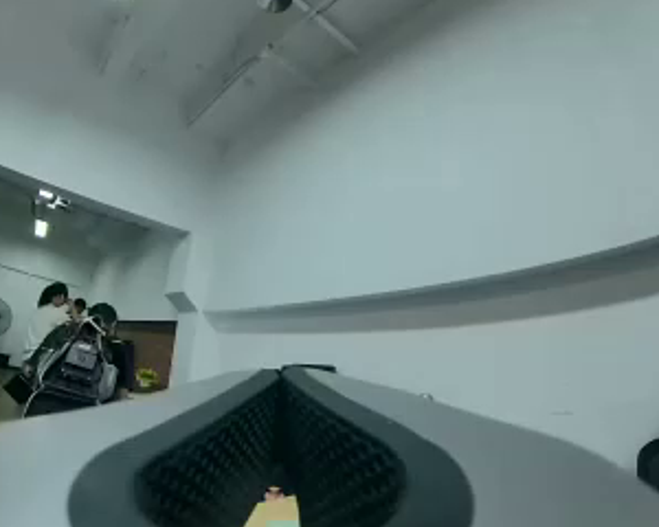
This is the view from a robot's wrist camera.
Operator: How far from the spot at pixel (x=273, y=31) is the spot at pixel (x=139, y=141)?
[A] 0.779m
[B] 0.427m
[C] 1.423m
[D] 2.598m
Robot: [C]
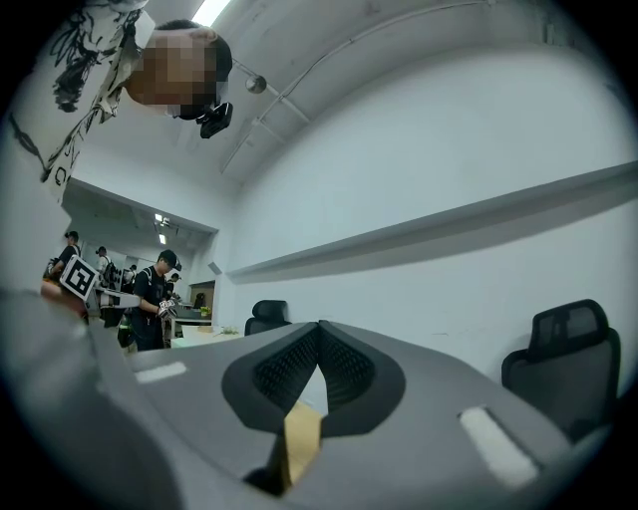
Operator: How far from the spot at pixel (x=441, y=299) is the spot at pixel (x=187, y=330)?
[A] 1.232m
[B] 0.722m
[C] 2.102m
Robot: [C]
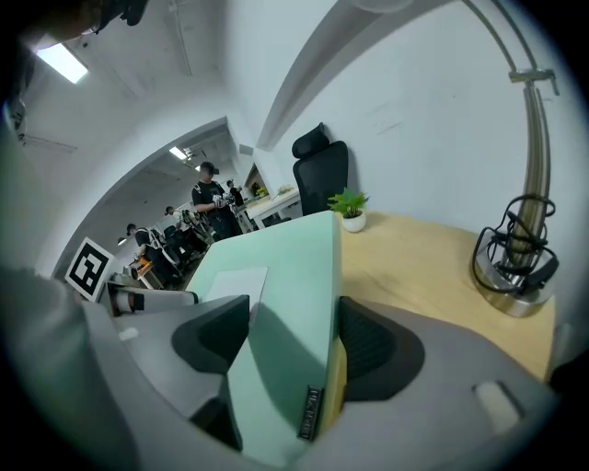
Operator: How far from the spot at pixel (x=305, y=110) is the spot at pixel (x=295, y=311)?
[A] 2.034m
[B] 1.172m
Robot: [B]
